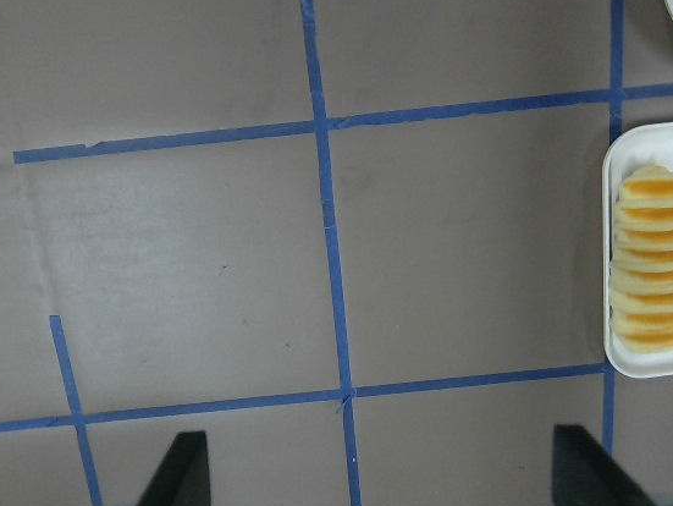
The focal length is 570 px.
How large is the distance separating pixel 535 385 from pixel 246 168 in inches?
12.77

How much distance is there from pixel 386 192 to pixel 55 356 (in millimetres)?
326

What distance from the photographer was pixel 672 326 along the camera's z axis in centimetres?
45.7

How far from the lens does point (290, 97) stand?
17.66 inches

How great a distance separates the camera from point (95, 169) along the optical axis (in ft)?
1.511

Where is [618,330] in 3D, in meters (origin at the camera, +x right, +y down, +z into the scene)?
(0.235, 0.064, 0.474)

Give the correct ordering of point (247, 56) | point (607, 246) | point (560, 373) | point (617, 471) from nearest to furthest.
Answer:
point (617, 471) → point (247, 56) → point (607, 246) → point (560, 373)

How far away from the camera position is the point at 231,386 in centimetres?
51.6

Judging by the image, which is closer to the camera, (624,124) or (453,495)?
(624,124)

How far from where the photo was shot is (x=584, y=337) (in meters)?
0.509

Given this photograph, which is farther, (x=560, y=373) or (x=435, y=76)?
(x=560, y=373)

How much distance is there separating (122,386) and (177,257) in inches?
5.29

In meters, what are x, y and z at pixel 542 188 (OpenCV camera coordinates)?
(0.172, -0.054, 0.473)

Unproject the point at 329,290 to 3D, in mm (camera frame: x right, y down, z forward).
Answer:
(-6, 32, 493)

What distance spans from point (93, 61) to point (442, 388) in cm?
40.4

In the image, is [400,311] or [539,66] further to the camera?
[400,311]

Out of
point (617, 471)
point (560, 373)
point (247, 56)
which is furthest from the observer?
point (560, 373)

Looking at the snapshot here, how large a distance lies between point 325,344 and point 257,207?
0.136 m

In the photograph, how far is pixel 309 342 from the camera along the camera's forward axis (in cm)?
50.6

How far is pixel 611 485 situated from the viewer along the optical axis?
11.6 cm

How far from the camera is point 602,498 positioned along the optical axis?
119 mm

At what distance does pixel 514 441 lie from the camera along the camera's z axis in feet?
1.761

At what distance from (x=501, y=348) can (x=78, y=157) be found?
0.396 m
